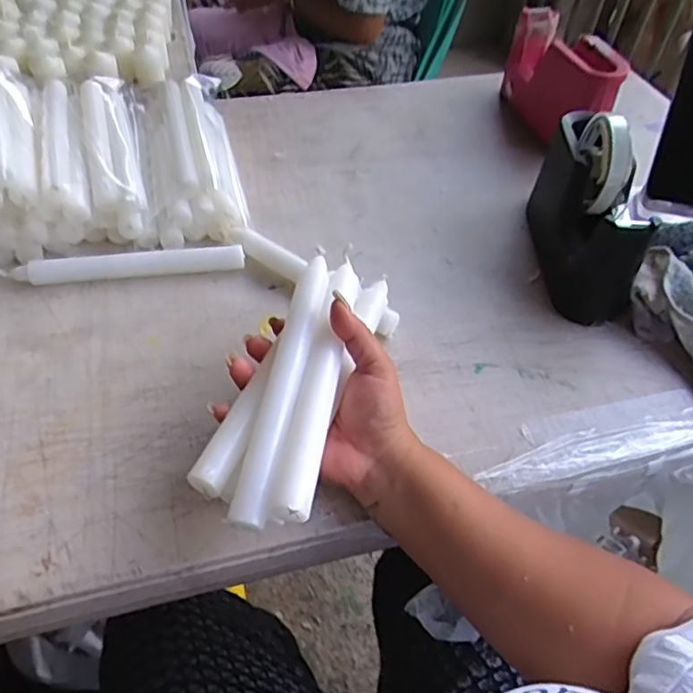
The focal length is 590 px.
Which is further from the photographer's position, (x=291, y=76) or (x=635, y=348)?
(x=291, y=76)

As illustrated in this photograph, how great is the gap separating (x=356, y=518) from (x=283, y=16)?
1.22m

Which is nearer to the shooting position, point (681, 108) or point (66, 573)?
point (66, 573)

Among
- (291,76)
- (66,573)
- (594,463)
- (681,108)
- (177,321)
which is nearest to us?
(66,573)

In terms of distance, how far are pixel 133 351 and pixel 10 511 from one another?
0.485ft

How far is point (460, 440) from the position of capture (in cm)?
43.8

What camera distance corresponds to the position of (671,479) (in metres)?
0.46

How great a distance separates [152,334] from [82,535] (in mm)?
174

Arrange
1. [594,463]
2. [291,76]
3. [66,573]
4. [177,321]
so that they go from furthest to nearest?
[291,76] > [177,321] > [594,463] > [66,573]

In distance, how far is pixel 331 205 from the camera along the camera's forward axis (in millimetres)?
622

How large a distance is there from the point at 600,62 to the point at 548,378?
15.65 inches

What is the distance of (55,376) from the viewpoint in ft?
1.49

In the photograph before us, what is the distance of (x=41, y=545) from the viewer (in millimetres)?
370

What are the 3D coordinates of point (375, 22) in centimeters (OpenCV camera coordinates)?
(5.7, -62.9, 114.8)

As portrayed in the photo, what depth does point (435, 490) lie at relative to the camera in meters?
0.36

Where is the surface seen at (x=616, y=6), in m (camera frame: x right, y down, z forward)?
(0.818, -1.028, 1.798)

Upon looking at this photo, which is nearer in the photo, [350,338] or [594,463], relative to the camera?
[350,338]

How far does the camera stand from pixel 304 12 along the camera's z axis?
1.19 meters

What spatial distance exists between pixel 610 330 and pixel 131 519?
420 millimetres

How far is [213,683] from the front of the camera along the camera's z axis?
0.46 m

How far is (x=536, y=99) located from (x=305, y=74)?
24.62 inches

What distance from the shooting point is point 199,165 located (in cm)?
55.7

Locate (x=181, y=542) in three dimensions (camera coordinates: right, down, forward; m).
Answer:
(-0.107, 0.128, 0.379)
